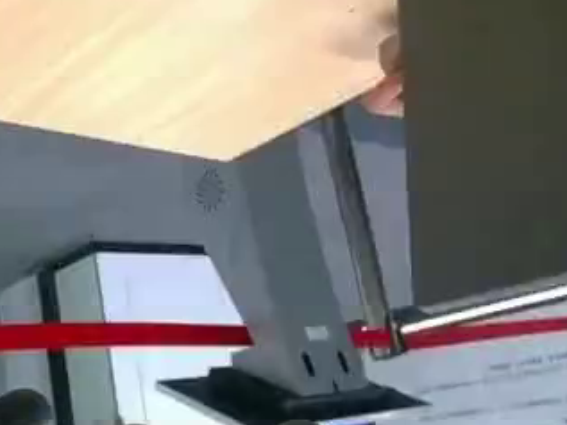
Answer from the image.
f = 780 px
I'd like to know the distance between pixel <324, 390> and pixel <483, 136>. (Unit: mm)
Roughly 1206 mm.

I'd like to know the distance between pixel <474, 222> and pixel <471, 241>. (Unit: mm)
Roughly 7 mm.

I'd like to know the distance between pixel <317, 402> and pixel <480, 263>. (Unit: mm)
Roughly 1193 mm.

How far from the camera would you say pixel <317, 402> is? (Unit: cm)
It's 143 cm away.

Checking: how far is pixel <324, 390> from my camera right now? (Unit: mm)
I'd say 1450 mm.

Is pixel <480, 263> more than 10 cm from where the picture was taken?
Yes.

